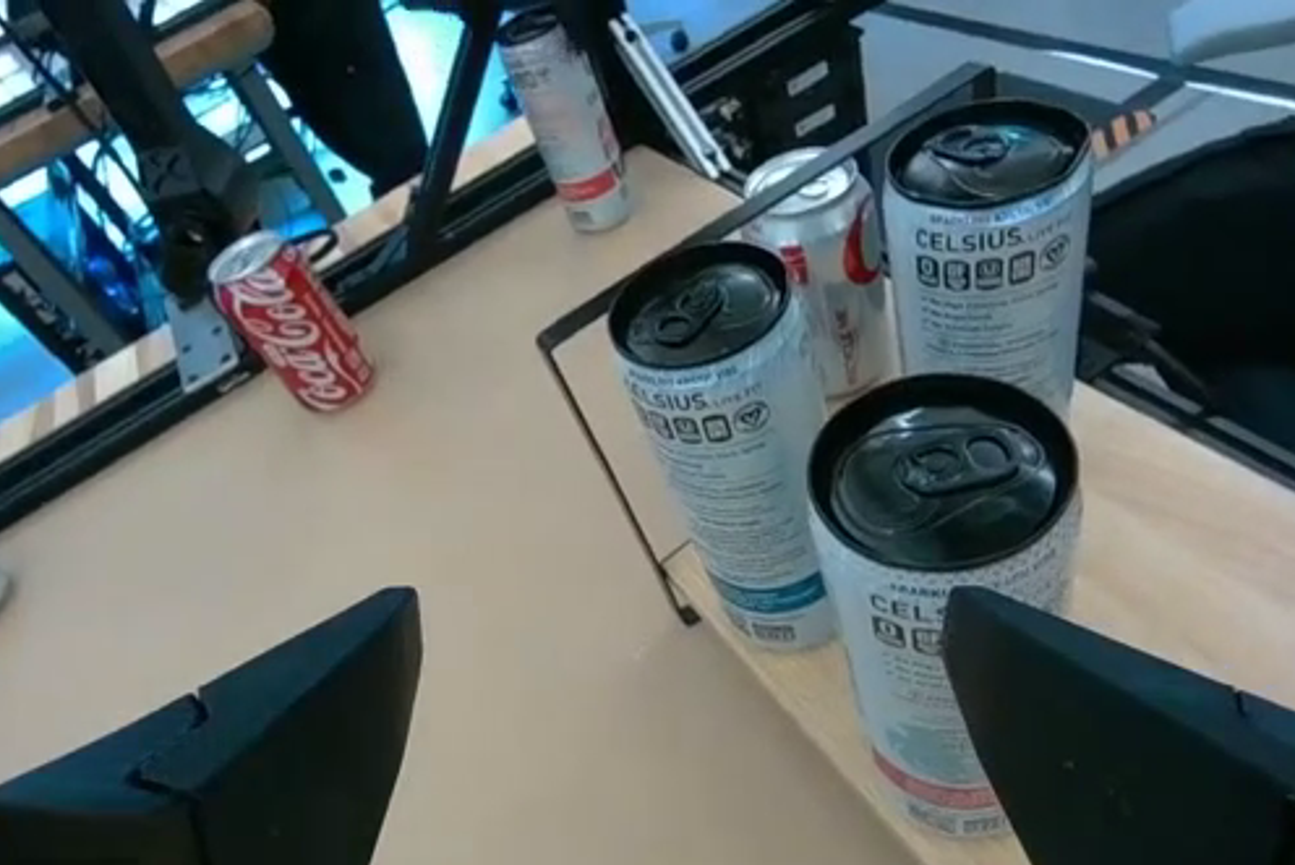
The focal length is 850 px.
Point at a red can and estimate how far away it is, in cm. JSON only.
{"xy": [275, 301], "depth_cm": 57.9}
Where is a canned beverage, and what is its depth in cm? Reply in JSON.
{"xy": [706, 317], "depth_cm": 24.0}
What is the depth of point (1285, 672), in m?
0.283
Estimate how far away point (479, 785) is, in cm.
41.1
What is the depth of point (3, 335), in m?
3.194
